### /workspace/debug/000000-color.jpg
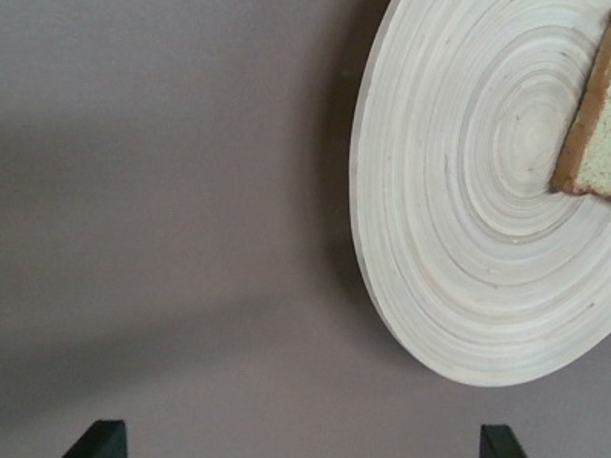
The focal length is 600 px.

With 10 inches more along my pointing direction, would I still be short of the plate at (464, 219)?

No.

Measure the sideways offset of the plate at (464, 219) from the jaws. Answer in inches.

right by 3.1

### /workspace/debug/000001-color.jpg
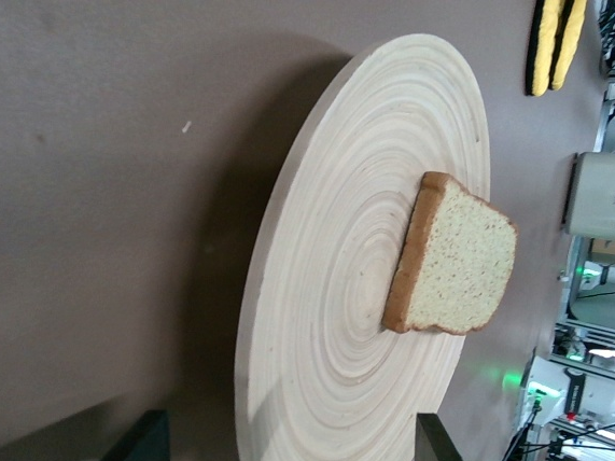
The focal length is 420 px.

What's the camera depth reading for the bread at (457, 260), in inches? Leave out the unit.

12.5

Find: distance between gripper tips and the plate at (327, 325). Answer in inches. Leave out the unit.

3.3

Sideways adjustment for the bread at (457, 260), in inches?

right by 4.5

